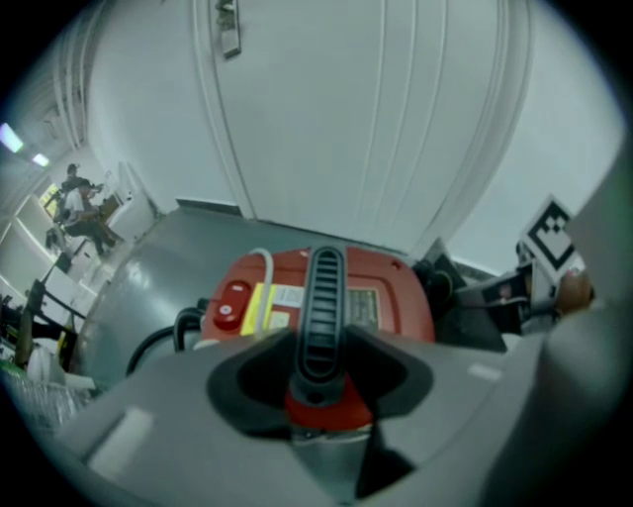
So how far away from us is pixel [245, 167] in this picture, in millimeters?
It's 597 millimeters away.
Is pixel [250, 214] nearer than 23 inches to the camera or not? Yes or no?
no
